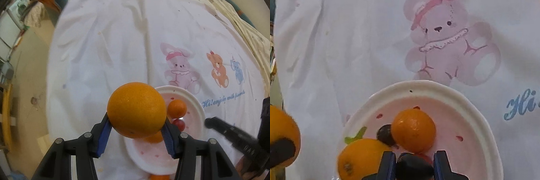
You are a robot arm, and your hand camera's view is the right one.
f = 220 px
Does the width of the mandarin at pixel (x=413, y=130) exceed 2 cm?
yes
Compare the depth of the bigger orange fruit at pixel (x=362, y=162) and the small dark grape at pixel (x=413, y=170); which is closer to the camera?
small dark grape
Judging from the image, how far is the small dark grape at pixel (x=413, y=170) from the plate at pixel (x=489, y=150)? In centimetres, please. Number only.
7.1
